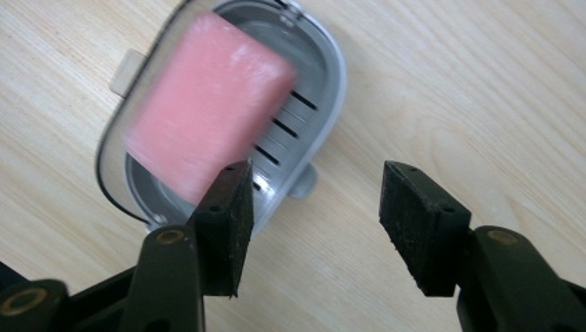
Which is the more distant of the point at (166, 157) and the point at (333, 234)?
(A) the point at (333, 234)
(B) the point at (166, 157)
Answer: (A) the point at (333, 234)
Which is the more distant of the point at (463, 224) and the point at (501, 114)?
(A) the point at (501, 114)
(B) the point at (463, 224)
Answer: (A) the point at (501, 114)
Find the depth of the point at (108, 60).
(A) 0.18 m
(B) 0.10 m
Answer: (A) 0.18 m
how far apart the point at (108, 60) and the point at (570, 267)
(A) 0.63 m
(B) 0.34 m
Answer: (B) 0.34 m
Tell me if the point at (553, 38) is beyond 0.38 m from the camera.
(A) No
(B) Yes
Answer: (A) No
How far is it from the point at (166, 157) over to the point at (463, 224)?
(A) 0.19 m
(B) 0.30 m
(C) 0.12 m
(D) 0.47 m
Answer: (C) 0.12 m
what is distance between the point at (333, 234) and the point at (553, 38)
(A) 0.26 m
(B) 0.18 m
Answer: (B) 0.18 m
